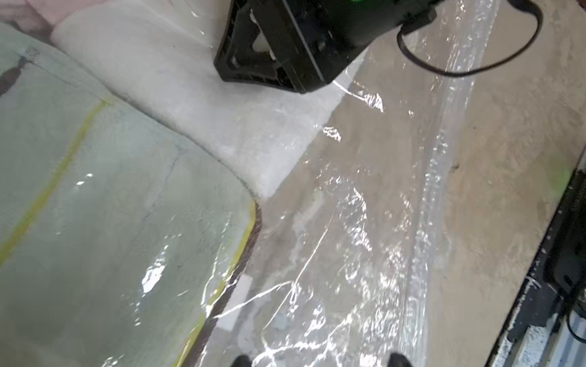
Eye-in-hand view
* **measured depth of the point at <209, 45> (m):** 0.249
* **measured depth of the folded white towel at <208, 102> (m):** 0.240
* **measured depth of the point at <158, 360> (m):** 0.217
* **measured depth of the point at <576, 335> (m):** 0.287
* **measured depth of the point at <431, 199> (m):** 0.292
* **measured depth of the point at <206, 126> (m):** 0.237
